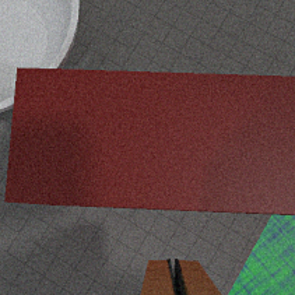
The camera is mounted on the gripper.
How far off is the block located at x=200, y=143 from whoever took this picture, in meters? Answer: about 0.131 meters
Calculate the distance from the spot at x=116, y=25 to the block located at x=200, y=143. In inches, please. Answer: about 4.2 inches
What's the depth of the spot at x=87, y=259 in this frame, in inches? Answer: about 7.4 inches
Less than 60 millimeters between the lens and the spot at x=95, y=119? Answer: no
